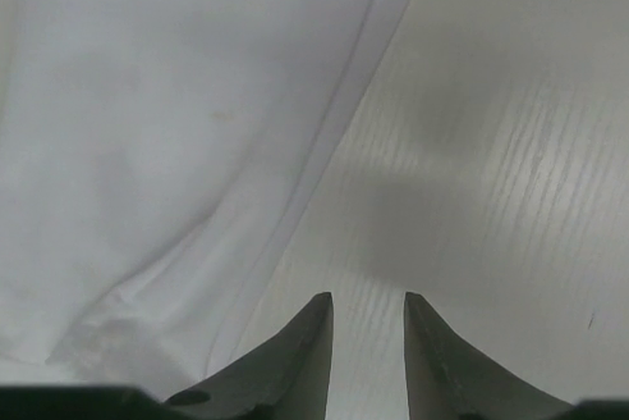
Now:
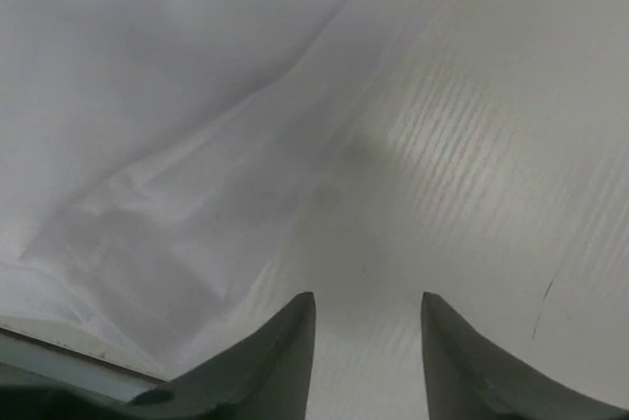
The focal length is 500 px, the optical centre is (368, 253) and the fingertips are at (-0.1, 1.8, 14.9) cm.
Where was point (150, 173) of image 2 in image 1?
[135, 289]
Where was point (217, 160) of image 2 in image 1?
[188, 269]
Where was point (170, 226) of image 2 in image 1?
[155, 326]
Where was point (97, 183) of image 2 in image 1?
[98, 301]
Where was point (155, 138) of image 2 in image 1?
[137, 262]
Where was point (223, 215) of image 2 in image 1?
[195, 313]
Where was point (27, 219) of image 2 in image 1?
[48, 334]
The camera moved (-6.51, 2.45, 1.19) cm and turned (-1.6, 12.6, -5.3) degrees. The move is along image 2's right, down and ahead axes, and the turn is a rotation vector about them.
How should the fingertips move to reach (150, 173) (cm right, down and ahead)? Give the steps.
In image 1: (135, 289)
Lens distortion: small
Without the rotation = (135, 289) rotated by (1.6, -12.6, 5.3) degrees = (-18, 249)
Shift in x = -18 - 150 = -168 px
Pixels from centre = -18 - 368 = -386 px
Depth = (focal length * move right - pixels from centre * move ahead) / shift = (500 * (-6.51) - (-386) * 1.19) / (-168) = (-3255 - (-459.34)) / (-168) = -2795.66 / (-168) = 16.6 cm
Right of the camera = (x - centre x) * depth / focal length = (150 - 368) * 16.6 / 500 = -7.2 cm
Down from the camera = (y - centre y) * depth / focal length = (173 - 253) * 16.6 / 500 = -2.7 cm
From the fingertips = (right, down, depth) - fingertips = (-7.2, -2.7, 16.6) - (-0.1, 1.8, 14.9) = (-7.1, -4.5, 1.7) cm
Between the fingers? no
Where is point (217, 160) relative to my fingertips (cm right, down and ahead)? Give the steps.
In image 1: (188, 269)
Lens distortion: small
Without the rotation = (188, 269) rotated by (1.6, -12.6, 5.3) degrees = (51, 232)
Shift in x = 51 - 217 = -166 px
Pixels from centre = 51 - 368 = -317 px
Depth = (focal length * move right - pixels from centre * move ahead) / shift = (500 * (-6.51) - (-317) * 1.19) / (-166) = (-3255 - (-377.23)) / (-166) = -2877.77 / (-166) = 17.3 cm
Right of the camera = (x - centre x) * depth / focal length = (217 - 368) * 17.3 / 500 = -5.2 cm
Down from the camera = (y - centre y) * depth / focal length = (160 - 253) * 17.3 / 500 = -3.2 cm
From the fingertips = (right, down, depth) - fingertips = (-5.2, -3.2, 17.3) - (-0.1, 1.8, 14.9) = (-5.1, -5.0, 2.4) cm
Between the fingers? no
